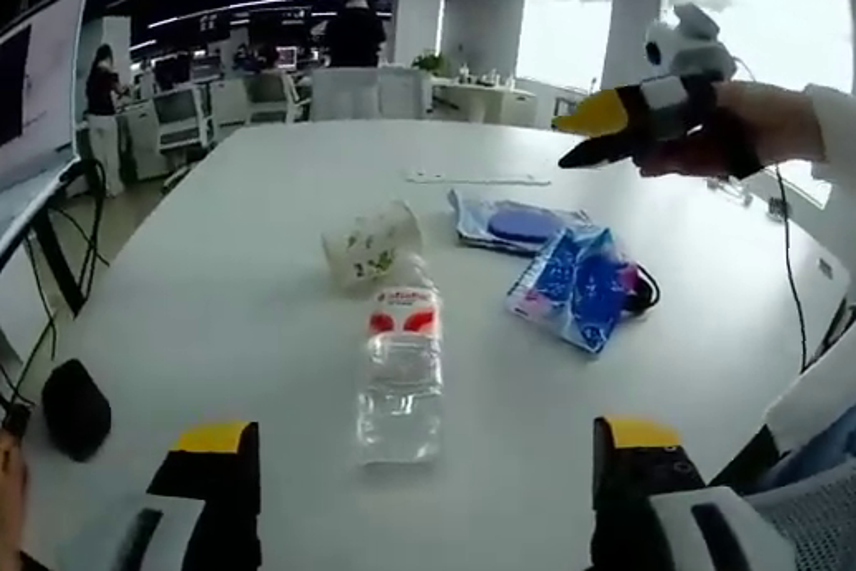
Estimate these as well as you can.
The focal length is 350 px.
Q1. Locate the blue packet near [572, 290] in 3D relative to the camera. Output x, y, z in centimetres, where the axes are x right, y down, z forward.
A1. (12.6, 1.6, 28.4)

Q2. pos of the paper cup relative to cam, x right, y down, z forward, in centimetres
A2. (-5.9, -1.6, 31.3)

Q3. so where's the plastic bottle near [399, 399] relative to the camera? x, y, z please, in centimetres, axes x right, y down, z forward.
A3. (-1.6, 7.8, 20.1)

